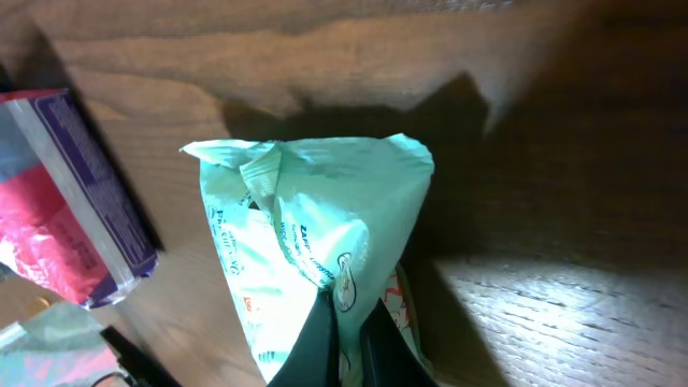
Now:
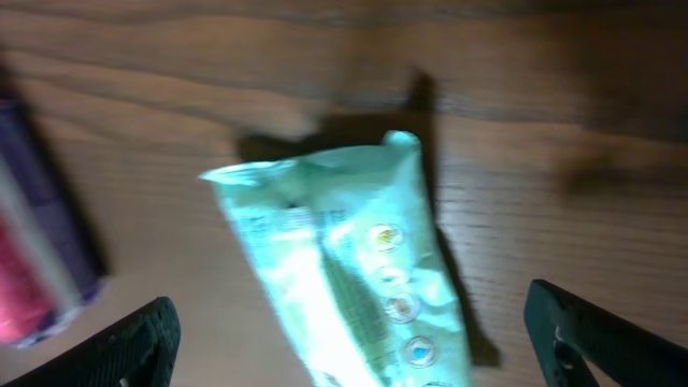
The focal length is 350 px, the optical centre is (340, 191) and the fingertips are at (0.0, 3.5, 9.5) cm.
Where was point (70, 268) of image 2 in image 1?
[121, 243]
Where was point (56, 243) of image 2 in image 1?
[106, 219]
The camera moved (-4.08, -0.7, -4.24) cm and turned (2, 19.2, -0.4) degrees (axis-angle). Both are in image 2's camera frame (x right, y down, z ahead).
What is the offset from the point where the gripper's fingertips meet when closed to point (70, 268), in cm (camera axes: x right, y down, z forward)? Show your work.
Same point in image 1: (121, 243)
Lens distortion: small
Corrected for the turn = (121, 243) rotated by (-2, -19.2, 0.4) degrees = (-99, 274)
Parallax in x = -99 - 70 = -169 px
Pixels from centre = -99 - 340 = -439 px
Depth = (focal length * move right - pixels from centre * move ahead) / parallax = (350 * (-4.08) - (-439) * (-4.24)) / (-169) = (-1428 - 1861.36) / (-169) = -3289.36 / (-169) = 19.5 cm
Right of the camera: about -15.3 cm
Down from the camera: about 4.3 cm
From the fingertips = (right, down, depth) - fingertips = (-15.3, 4.3, 19.5) - (0.0, 3.5, 9.5) = (-15.3, 0.8, 10.0) cm
Between the fingers? no
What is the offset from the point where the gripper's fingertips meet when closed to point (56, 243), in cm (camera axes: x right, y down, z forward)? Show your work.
Same point in image 1: (106, 219)
Lens distortion: small
Corrected for the turn = (106, 219) rotated by (-2, -19.2, 0.4) degrees = (-126, 242)
Parallax in x = -126 - 56 = -182 px
Pixels from centre = -126 - 340 = -466 px
Depth = (focal length * move right - pixels from centre * move ahead) / parallax = (350 * (-4.08) - (-466) * (-4.24)) / (-182) = (-1428 - 1975.84) / (-182) = -3403.84 / (-182) = 18.7 cm
Right of the camera: about -15.4 cm
Down from the camera: about 2.8 cm
From the fingertips = (right, down, depth) - fingertips = (-15.4, 2.8, 18.7) - (0.0, 3.5, 9.5) = (-15.4, -0.7, 9.2) cm
Between the fingers? no
